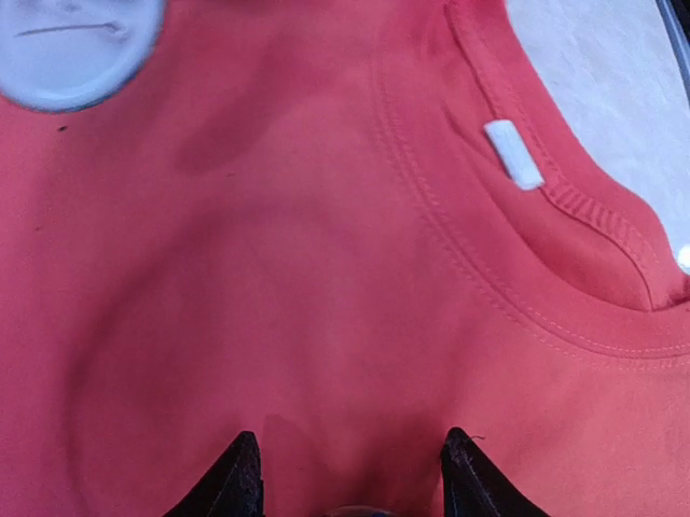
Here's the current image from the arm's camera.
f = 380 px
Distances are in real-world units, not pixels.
distance between pixel (483, 31) and pixel (199, 303) = 15 centimetres
camera range to pixel (567, 200) = 12 centimetres
viewer distance to pixel (178, 139) = 12 centimetres
pixel (51, 208) z-depth = 12 centimetres
pixel (64, 183)–pixel (469, 222) distance = 15 centimetres
pixel (199, 303) depth estimate = 11 centimetres
pixel (567, 200) to pixel (178, 139) dist = 14 centimetres
